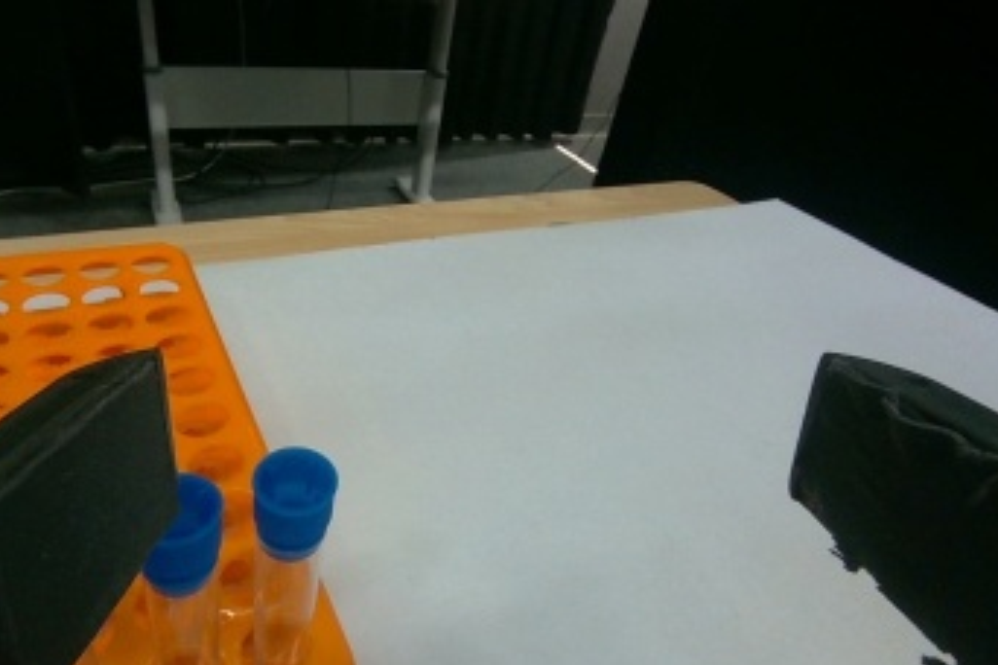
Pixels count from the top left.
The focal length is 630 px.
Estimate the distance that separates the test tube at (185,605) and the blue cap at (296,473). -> 32 mm
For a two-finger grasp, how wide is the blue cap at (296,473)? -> 14 mm
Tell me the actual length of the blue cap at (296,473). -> 22 mm
